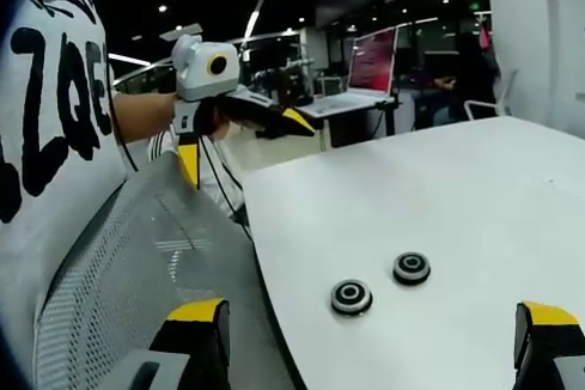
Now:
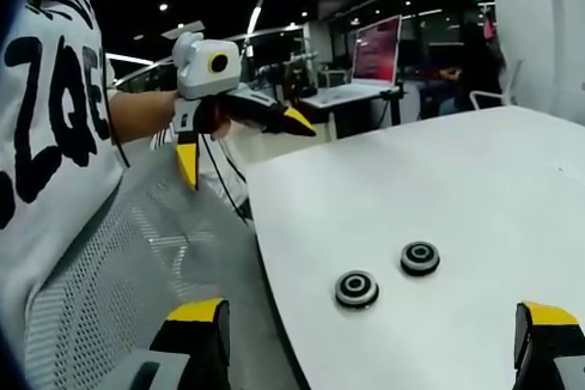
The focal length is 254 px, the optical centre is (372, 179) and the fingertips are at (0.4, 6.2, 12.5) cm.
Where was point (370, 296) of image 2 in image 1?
[363, 304]
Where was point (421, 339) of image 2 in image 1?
[413, 345]
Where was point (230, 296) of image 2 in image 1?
[229, 299]
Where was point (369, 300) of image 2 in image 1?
[362, 308]
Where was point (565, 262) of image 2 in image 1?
[555, 271]
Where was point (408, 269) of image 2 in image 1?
[400, 279]
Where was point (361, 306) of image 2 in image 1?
[355, 314]
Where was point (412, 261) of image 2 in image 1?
[404, 271]
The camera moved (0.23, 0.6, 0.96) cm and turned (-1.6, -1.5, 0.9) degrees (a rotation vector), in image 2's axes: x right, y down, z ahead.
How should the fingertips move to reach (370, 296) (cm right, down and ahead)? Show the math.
Match in image 1: (363, 304)
Lens distortion: small
Without the rotation = (363, 304) rotated by (1.6, 1.5, -0.9) degrees = (372, 295)
Disparity in x = 372 - 370 = 2 px, too small to triangulate
Depth by eye ≈ 22.3 cm
Right of the camera ≈ -0.2 cm
Down from the camera ≈ 11.2 cm
From the fingertips = (right, down, depth) - fingertips = (-0.2, 11.2, 22.3) - (0.4, 6.2, 12.5) = (-0.6, 5.0, 9.8) cm
If I closed now, would that point be between the fingertips? no
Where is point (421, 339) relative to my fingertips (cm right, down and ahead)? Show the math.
Match in image 1: (413, 345)
Lens distortion: too large to triangulate
Depth by eye ≈ 19.3 cm
Right of the camera ≈ 4.4 cm
Down from the camera ≈ 14.5 cm
From the fingertips = (right, down, depth) - fingertips = (4.4, 14.5, 19.3) - (0.4, 6.2, 12.5) = (4.0, 8.3, 6.8) cm
If I closed now, would that point be between the fingertips? no
